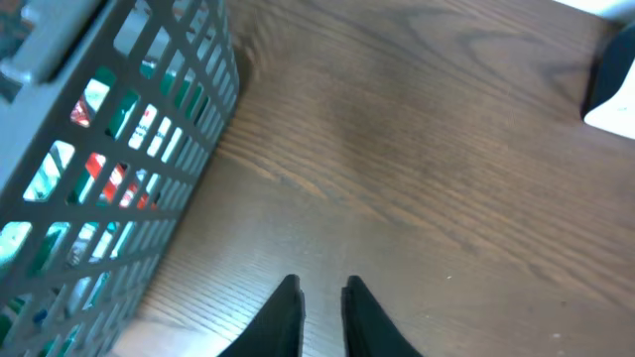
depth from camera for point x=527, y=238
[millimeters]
about 370 millimetres

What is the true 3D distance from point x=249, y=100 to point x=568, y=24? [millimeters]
about 422 millimetres

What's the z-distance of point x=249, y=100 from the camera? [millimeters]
about 387 millimetres

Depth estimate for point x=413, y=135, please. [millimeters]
about 386 millimetres

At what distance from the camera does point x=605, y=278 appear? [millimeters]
about 365 millimetres

